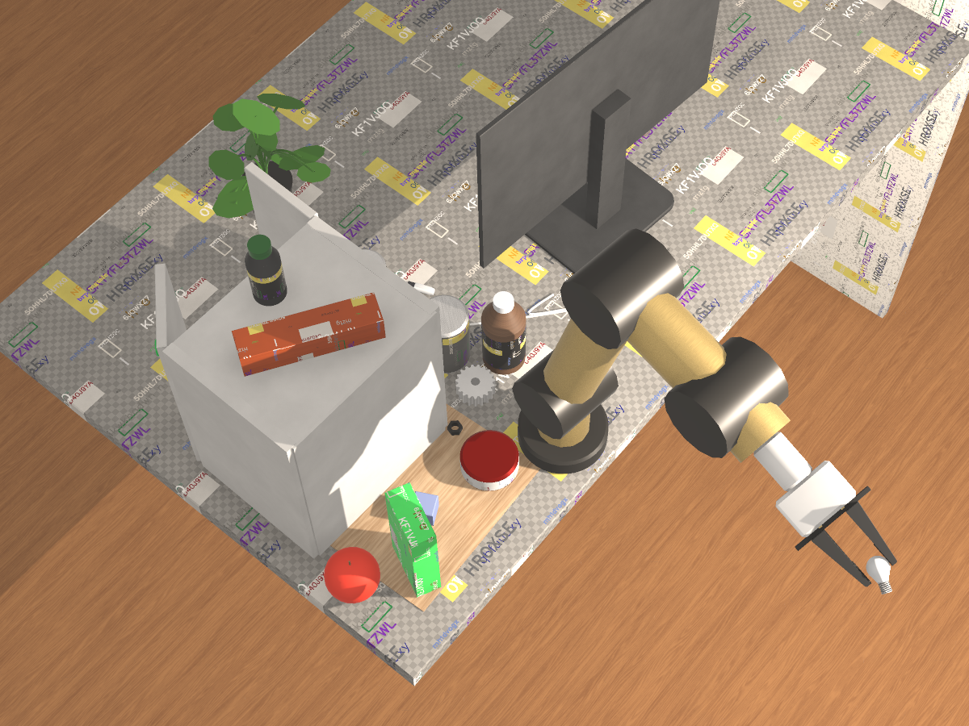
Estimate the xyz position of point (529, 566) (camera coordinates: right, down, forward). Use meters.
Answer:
(0.088, 0.402, 3.209)

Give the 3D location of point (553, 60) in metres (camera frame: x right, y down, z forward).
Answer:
(0.117, -0.513, 2.759)

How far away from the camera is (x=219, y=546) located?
3.24 meters

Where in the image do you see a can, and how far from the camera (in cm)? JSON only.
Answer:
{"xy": [489, 460], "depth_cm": 232.9}

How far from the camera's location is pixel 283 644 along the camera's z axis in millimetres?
3133

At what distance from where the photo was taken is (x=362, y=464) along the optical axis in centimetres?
222.3

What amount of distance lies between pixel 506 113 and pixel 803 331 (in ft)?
4.89

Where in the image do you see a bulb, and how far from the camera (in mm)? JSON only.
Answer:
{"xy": [879, 572], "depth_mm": 1888}

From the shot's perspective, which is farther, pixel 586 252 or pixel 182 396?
pixel 586 252

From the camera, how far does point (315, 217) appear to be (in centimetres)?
219.9

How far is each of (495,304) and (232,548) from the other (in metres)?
1.14

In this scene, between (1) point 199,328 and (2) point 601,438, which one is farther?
(2) point 601,438

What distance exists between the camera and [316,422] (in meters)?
2.04

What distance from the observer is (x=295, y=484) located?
209.3cm

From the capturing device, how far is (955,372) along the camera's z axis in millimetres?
3422

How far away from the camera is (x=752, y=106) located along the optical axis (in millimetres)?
2701

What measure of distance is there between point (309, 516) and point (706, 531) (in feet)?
4.13

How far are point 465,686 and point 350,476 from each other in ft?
3.27

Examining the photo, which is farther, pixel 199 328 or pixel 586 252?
pixel 586 252
